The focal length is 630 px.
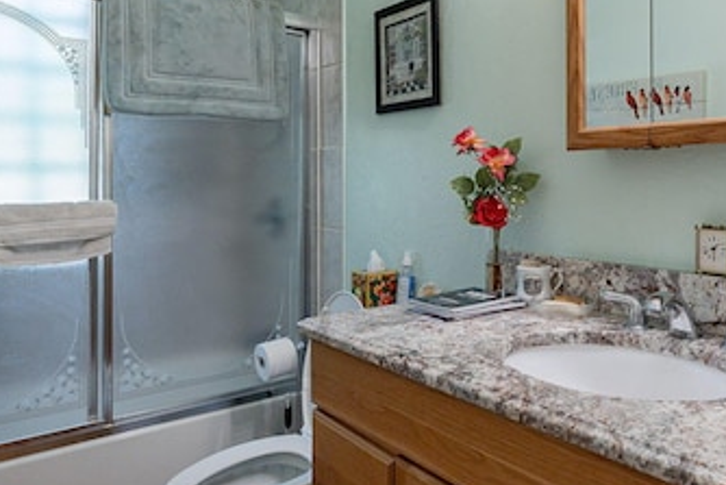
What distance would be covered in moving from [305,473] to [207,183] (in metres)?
1.02

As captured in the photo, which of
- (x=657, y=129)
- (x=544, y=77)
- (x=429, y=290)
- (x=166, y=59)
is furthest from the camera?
(x=166, y=59)

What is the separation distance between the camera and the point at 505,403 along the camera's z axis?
0.84m

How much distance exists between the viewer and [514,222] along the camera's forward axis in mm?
1553

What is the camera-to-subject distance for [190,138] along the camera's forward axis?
2277 mm

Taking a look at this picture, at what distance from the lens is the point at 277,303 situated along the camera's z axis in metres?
2.50

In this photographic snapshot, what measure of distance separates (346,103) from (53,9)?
920 millimetres

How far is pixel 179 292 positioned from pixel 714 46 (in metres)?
1.86

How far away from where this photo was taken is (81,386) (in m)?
2.24

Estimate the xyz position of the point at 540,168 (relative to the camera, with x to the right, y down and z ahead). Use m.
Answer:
(0.43, -0.18, 1.46)

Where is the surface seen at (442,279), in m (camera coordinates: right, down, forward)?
(0.24, 0.10, 1.83)

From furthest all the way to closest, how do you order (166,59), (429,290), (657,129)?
(166,59)
(429,290)
(657,129)

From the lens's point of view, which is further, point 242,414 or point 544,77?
point 242,414

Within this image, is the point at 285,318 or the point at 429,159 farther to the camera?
the point at 285,318

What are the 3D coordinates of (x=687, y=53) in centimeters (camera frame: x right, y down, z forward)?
(61, -35, 107)

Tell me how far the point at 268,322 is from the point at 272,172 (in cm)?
55

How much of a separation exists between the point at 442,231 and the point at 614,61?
2.45 feet

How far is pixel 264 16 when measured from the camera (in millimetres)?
2266

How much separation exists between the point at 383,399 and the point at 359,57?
1.34 meters

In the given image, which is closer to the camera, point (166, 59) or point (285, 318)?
point (166, 59)

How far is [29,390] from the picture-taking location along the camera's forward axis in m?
2.18

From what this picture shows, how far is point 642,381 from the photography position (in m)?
1.09

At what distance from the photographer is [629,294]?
1219mm
